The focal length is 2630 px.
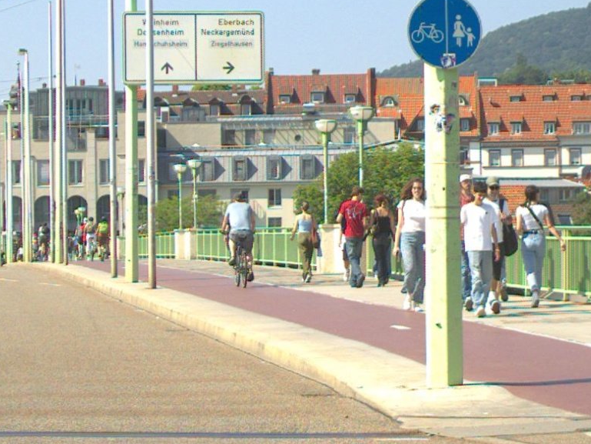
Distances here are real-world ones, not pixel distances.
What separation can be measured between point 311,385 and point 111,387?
1.74 meters

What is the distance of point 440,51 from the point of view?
68.3ft

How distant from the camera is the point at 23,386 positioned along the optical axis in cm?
2146

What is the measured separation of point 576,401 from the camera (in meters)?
19.6

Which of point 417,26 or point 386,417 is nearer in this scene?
point 386,417

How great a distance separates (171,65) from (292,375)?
93.4ft

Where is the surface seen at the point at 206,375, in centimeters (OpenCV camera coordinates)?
(-78, 133, 2299)

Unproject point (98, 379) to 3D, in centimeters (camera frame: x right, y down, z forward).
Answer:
(-169, 134, 2254)

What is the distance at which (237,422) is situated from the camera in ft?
60.5

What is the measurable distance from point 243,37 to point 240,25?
0.26 metres

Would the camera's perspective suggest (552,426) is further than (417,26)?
No

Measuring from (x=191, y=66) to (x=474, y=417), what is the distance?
38.4 m

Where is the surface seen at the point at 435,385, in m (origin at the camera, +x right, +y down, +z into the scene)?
(1.09, 1.25, 20.45)

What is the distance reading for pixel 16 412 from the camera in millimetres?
19072

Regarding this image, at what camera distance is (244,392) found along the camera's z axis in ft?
68.7

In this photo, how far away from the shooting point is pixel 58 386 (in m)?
21.5

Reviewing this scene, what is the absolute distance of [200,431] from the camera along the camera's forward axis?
17.7 metres

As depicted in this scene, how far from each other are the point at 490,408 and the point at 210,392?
2775 millimetres

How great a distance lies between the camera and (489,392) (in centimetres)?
2015

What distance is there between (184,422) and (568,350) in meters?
6.18
